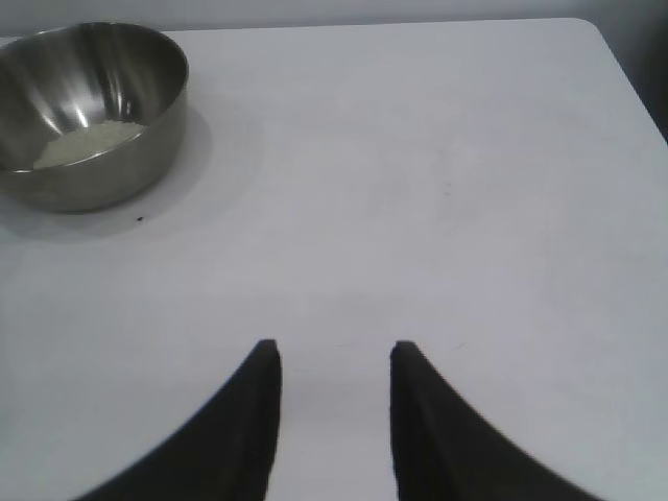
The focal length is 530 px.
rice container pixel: (95, 116)
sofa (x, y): Sofa not found.
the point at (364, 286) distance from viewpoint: 16 in.
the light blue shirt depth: No light blue shirt in view.
